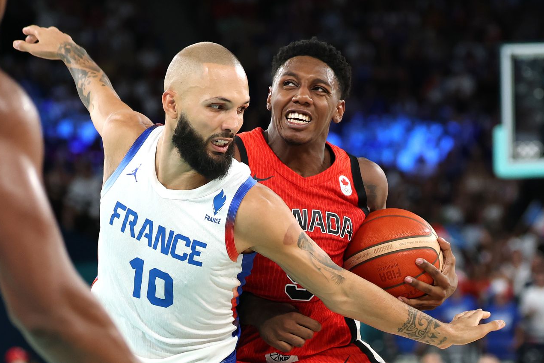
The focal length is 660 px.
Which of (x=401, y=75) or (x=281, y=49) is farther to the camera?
(x=401, y=75)

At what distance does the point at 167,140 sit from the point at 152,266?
0.59 metres

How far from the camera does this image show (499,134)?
306 inches

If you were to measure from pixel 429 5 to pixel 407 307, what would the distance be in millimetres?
13067

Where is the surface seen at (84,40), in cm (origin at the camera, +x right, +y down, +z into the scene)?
(-410, -306, 1429)

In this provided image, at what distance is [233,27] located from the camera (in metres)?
15.2

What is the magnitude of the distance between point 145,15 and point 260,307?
42.5 ft

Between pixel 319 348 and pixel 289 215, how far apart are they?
104 cm

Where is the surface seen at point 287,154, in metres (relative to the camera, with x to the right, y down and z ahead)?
(0.09, -0.15, 3.71)

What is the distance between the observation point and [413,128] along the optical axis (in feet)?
40.8

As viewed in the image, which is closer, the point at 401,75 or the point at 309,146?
the point at 309,146

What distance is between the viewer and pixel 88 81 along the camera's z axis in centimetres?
373

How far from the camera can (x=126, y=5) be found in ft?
50.4

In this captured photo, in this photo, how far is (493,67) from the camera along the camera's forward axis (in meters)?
13.6

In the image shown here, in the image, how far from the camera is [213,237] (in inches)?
114

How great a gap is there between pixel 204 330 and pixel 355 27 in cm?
1272

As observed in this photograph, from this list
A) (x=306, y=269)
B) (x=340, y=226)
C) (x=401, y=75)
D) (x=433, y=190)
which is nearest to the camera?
(x=306, y=269)

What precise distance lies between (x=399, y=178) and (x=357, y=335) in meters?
8.05

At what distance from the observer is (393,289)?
338 cm

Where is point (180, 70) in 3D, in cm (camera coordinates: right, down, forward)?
(-42, -51, 300)

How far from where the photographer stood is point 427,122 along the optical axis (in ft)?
41.1

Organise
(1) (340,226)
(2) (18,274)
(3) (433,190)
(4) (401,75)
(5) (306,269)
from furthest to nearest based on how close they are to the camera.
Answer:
(4) (401,75), (3) (433,190), (1) (340,226), (5) (306,269), (2) (18,274)
